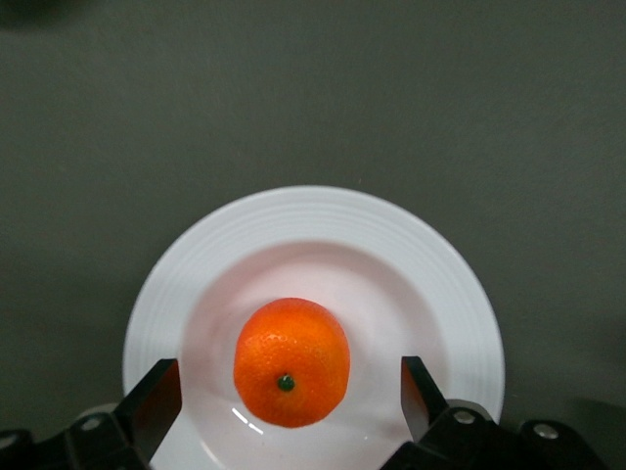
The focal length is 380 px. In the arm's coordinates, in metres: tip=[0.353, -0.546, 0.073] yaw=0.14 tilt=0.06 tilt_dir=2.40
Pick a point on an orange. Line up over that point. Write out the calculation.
Orange: at (291, 352)
Going straight down, the gripper lands at: (296, 362)
Error right in the picture ≈ -0.002 m
Error up in the picture ≈ 0.004 m
Picture right, in the arm's axes = (cos(yaw), sin(yaw)) = (cos(0.14), sin(0.14)) = (0.990, 0.140)
Picture up, in the arm's axes = (-sin(yaw), cos(yaw)) = (-0.140, 0.990)
Move = error right · picture right + error up · picture up = -0.002 · (0.990, 0.140) + 0.004 · (-0.140, 0.990) = (-0.003, 0.004) m
New position = tip + move = (0.353, -0.546) + (-0.003, 0.004) = (0.350, -0.542) m
Length of the move = √((-0.003)² + 0.004²) = 0.005 m
Lined up before the move (within 0.02 m)? 0.005 < 0.02, so yes
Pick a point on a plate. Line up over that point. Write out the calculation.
Plate: at (339, 249)
Going straight down, the gripper lands at: (296, 362)
Error right in the picture ≈ 0.024 m
Error up in the picture ≈ 0.053 m
Picture right, in the arm's axes = (cos(yaw), sin(yaw)) = (cos(0.14), sin(0.14)) = (0.990, 0.140)
Picture up, in the arm's axes = (-sin(yaw), cos(yaw)) = (-0.140, 0.990)
Move = error right · picture right + error up · picture up = 0.024 · (0.990, 0.140) + 0.053 · (-0.140, 0.990) = (0.016, 0.056) m
New position = tip + move = (0.353, -0.546) + (0.016, 0.056) = (0.369, -0.490) m
Length of the move = √(0.016² + 0.056²) = 0.058 m
Lined up before the move (within 0.02 m)? 0.058 ≥ 0.02, so no
